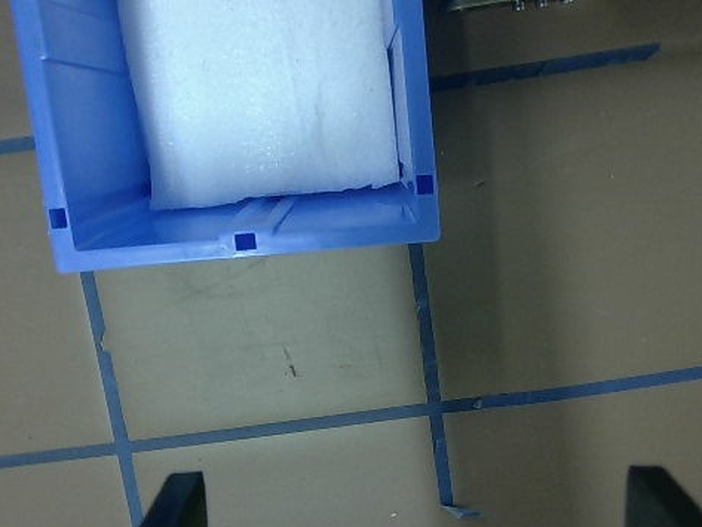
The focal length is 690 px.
range to point column 155, row 60 - 44.0 cm.
point column 207, row 39 depth - 43.7 cm.
point column 595, row 153 range from camera - 48.6 cm.
depth of point column 174, row 278 - 50.8 cm.
camera range to point column 606, row 293 - 50.8 cm.
